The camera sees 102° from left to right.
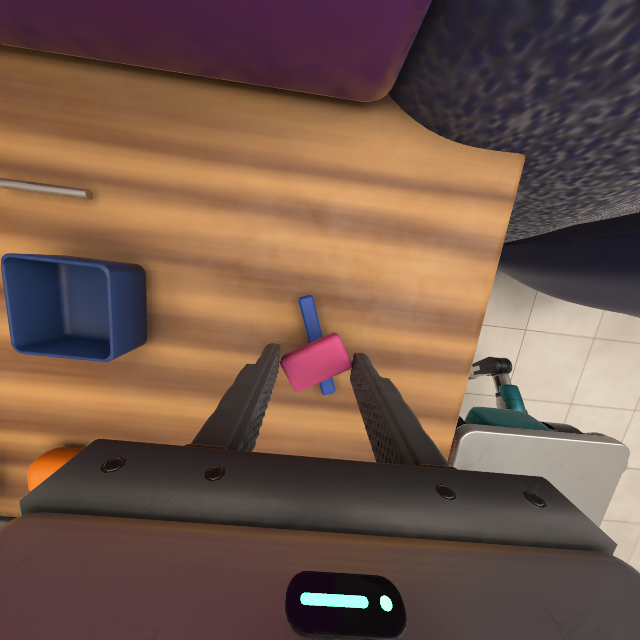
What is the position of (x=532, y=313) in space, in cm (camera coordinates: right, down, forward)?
(91.5, -2.8, 110.4)

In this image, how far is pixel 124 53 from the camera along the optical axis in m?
0.174

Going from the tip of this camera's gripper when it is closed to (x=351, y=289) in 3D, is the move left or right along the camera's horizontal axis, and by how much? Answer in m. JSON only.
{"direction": "right", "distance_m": 0.033}

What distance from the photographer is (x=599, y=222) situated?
22.58 inches

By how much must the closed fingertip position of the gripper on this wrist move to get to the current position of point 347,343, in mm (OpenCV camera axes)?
(30, -11, 44)

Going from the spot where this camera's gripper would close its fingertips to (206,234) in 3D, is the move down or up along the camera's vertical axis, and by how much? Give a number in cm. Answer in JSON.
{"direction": "up", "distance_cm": 10.9}

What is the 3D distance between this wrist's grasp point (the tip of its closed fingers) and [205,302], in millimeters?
119

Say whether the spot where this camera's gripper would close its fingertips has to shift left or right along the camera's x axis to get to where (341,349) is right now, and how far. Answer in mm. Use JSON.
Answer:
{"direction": "right", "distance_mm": 19}

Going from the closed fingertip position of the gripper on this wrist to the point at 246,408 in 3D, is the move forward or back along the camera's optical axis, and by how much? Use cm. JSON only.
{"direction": "back", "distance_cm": 9.5}

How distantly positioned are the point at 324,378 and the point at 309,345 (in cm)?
2.8

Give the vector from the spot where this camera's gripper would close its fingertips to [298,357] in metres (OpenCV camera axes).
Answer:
(-0.013, -0.006, -0.015)

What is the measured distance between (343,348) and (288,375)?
46 millimetres

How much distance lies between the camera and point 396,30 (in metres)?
0.135

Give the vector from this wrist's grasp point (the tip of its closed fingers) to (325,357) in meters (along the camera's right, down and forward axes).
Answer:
(0.007, -0.006, -0.015)

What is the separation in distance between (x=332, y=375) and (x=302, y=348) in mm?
31

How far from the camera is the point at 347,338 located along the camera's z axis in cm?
24.9

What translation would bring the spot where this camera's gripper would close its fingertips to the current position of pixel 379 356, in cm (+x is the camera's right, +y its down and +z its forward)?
(6.2, 0.2, 4.8)

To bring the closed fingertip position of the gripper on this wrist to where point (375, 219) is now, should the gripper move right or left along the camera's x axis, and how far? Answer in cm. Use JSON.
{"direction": "right", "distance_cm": 5.2}

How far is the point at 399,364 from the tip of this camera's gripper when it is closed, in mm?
97

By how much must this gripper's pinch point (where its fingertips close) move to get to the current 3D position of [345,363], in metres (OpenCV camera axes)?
(0.022, -0.001, -0.013)
